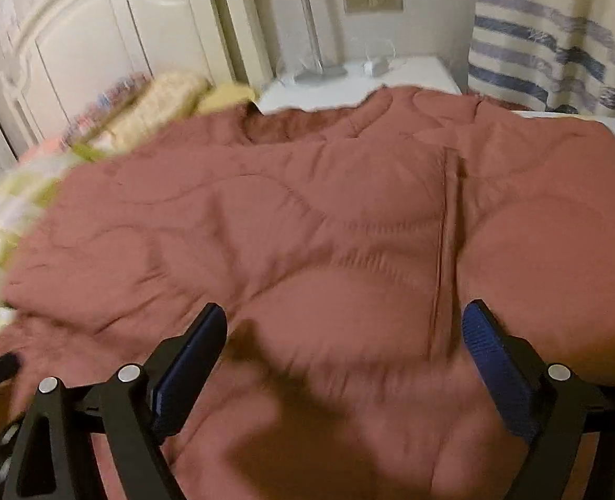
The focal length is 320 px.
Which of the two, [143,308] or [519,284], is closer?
[519,284]

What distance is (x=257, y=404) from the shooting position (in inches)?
4.77

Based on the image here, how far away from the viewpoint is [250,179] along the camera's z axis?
0.584ft

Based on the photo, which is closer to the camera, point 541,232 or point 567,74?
point 541,232

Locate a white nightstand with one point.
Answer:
(396, 79)

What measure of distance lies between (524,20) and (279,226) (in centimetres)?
68.0

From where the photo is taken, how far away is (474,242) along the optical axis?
0.443 ft

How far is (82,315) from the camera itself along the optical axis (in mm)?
154

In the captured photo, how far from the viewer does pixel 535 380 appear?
63 mm

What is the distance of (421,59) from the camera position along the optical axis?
78.1cm

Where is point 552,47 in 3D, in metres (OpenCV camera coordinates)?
(0.437, -0.363, 0.366)

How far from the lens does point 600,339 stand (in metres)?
0.088

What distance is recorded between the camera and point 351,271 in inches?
5.11

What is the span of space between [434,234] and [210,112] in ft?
1.023

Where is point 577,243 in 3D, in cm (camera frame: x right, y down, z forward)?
(12.7, 0.0, 11.4)

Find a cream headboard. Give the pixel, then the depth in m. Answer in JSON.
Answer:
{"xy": [134, 27], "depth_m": 0.815}

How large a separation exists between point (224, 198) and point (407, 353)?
0.400 feet

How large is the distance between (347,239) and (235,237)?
0.178ft

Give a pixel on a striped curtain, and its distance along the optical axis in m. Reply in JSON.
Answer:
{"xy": [563, 48], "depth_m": 0.328}
